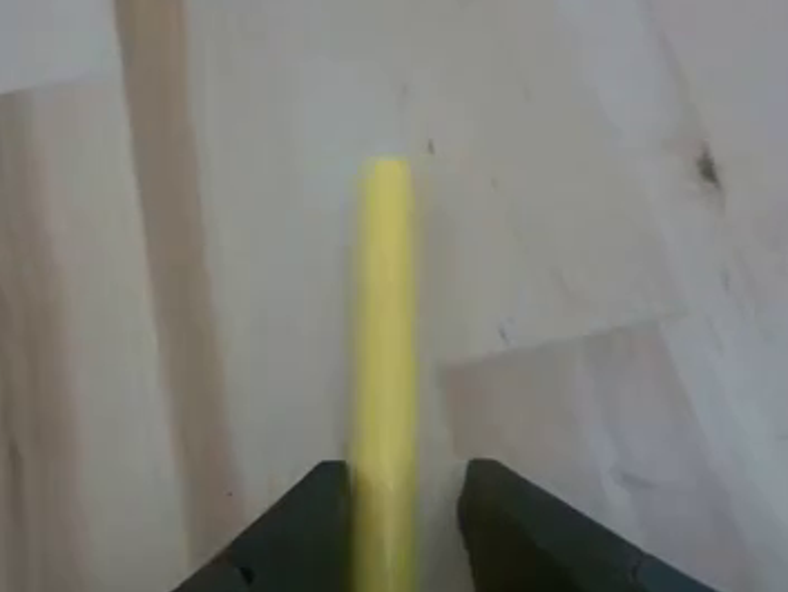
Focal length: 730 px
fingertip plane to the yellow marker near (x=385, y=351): 0.01 metres.
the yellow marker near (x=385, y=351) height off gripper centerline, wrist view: Up: 0.02 metres.
